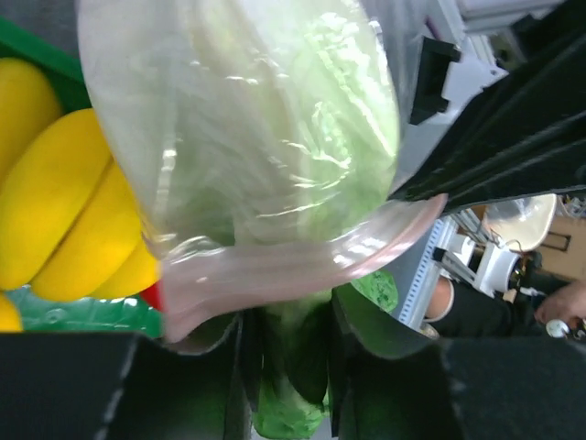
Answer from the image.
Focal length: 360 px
Query: What's the 3D distance the point at x=565, y=291 to the point at x=369, y=115? Report lengths in meters.
Result: Just about 0.984 m.
Query: What's the 3D distance the point at x=416, y=261 to the point at x=271, y=391? Report lengths in meters.
Result: Just about 0.665 m.
Query: What's the 3D distance the point at x=507, y=211 to the point at x=563, y=291? Report lengths in meters.
Result: Just about 0.487 m.
Query: closer to camera: the point at x=565, y=291 or the point at x=416, y=261?
Result: The point at x=416, y=261 is in front.
Query: distance camera the point at x=417, y=60
Report lengths in meters.
Result: Its depth is about 0.358 m.
Query: How far is the point at x=271, y=391 from me, looking through this camera? Report lengths in meters.
Result: Maybe 0.116 m.
Query: I want to know how far the point at x=507, y=211 is from the camera. Report lengths in meters.
Result: Around 1.276 m.
